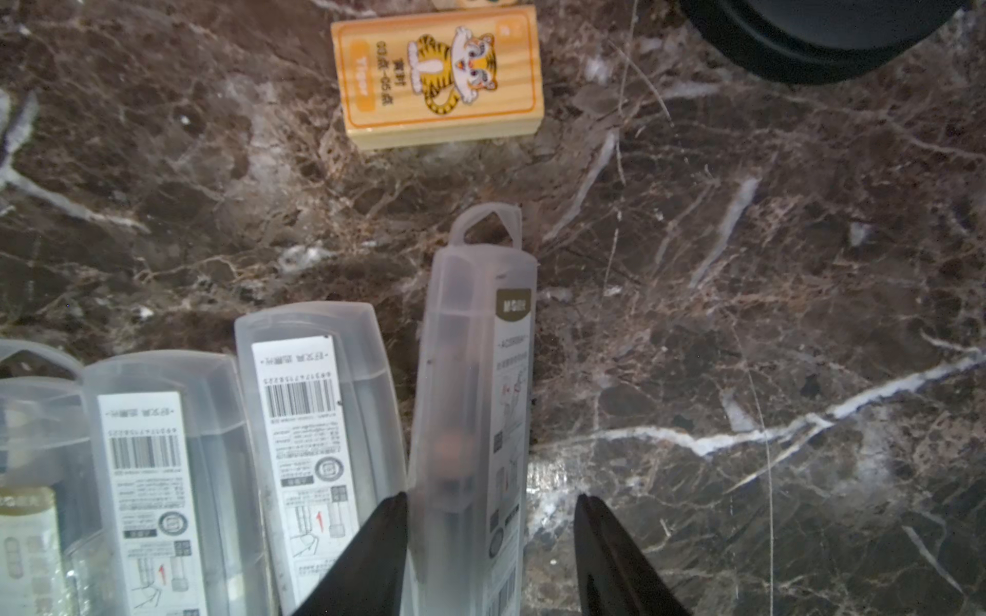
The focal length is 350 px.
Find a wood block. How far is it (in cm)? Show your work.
Location: (439, 75)
Endpoints: (339, 87), (540, 68)
Size in the image = sqrt((540 - 339)^2 + (87 - 68)^2) = 202 px
Real size: about 6.0 cm
Depth = focal length * real size / size in the image = 350 * 6.0 / 202 = 10.4 cm
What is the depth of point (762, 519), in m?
0.139
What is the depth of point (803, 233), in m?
0.128
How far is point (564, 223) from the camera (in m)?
0.123
